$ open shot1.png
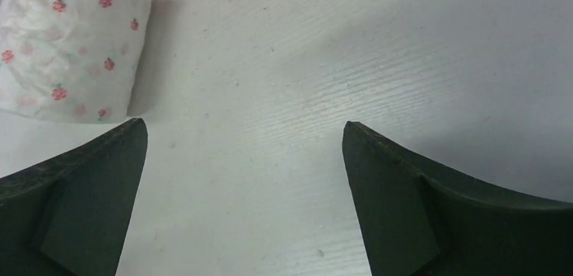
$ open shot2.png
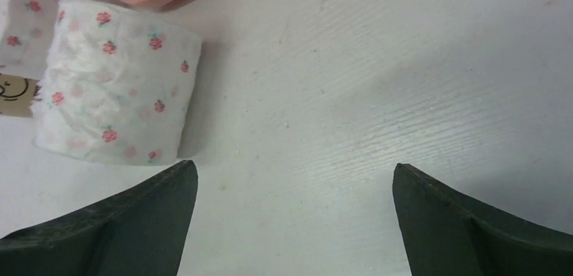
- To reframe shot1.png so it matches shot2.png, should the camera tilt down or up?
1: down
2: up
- 2: up
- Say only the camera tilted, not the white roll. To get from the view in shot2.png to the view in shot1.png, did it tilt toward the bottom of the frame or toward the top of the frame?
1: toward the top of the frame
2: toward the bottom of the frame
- 2: toward the bottom of the frame
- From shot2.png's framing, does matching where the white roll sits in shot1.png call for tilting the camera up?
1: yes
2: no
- 2: no
